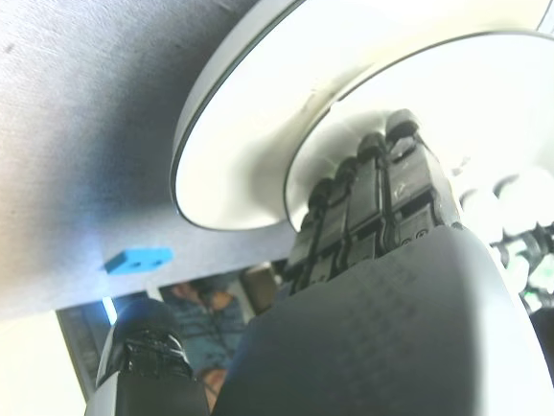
> depth from camera for point (89, 127)
(Unit: cm)
11.9 cm.
> Check which of point (78, 115) and point (43, 34) is farther from the camera.
Point (78, 115).
> Can you tell how far point (44, 168) is from the camera, in cm?
12.6 cm.
> In the actual world, point (78, 115) is how far from point (204, 49), in cm?
4.8 cm.
> From the camera, how far is point (173, 91), in cm?
12.2 cm.
> Where along the depth axis is point (204, 49), counting from the camera, in cm?
11.2 cm.
> I need to know if point (62, 136) is closer than 5 cm to the camera. Yes or no?
No.
